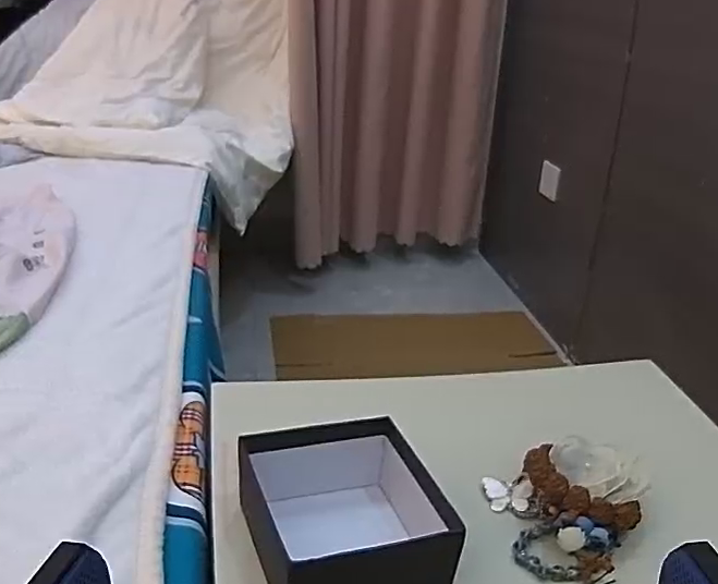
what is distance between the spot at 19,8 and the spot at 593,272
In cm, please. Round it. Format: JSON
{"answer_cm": 196}

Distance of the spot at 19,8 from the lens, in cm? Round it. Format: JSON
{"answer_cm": 191}

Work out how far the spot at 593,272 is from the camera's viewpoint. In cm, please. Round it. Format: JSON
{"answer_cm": 146}

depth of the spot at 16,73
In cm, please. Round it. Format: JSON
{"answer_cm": 163}

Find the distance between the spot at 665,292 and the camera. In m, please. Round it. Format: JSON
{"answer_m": 1.19}

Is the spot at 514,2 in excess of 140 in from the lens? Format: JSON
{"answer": false}

